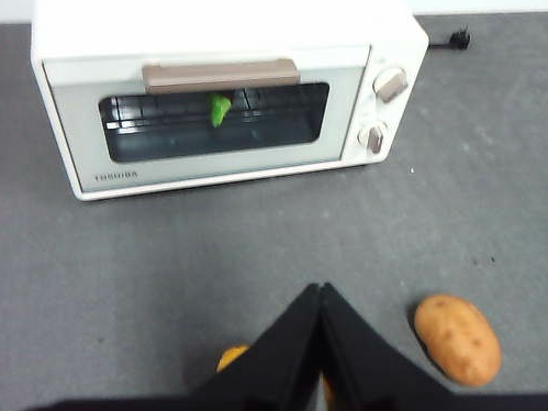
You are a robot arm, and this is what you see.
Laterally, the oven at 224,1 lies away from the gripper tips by 9 centimetres to the left.
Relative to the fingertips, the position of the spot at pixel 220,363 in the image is lower.
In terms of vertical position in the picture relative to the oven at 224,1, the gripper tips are further down.
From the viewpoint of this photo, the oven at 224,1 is 48 centimetres away.
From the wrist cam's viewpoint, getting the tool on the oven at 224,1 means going up.
